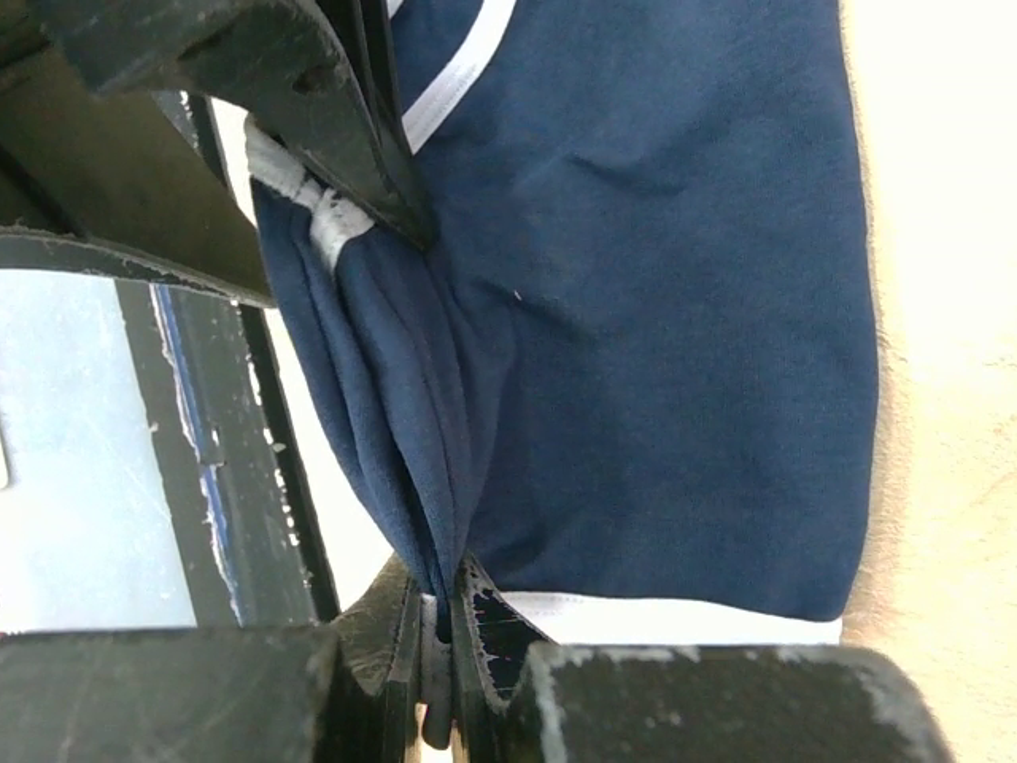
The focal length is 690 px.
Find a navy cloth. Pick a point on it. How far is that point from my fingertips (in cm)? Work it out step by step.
Where the fingertips would meet: pixel (437, 560), depth ≈ 14.6 cm
Navy cloth: pixel (591, 374), depth ≈ 17.1 cm
Ahead = object depth - fingertip depth = 17.1 - 14.6 = 2.5 cm
Right of the fingertips ≈ 3.8 cm
Down from the fingertips ≈ -4.0 cm
Straight-line distance = √(ahead² + right² + down²) = √(2.5² + 3.8² + (-4.0)²) = 6.1 cm
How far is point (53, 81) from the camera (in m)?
0.140
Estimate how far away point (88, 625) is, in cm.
50.6
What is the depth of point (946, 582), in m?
0.139
